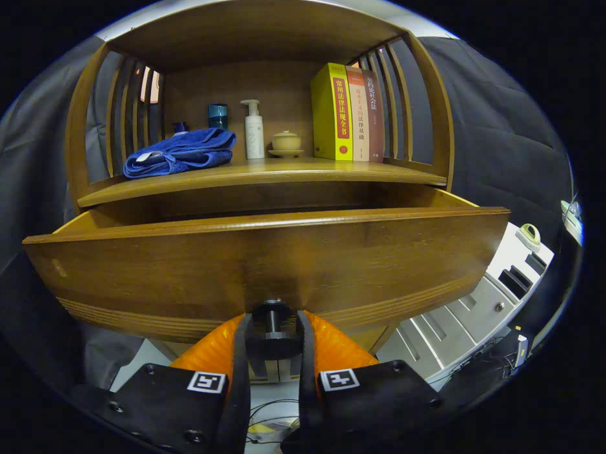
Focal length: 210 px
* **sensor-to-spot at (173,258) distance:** 11.0 cm
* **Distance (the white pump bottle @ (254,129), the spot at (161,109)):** 29.0 cm
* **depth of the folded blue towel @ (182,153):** 28.0 cm
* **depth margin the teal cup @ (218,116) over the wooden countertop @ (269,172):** 22.0 cm
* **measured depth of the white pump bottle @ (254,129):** 49.3 cm
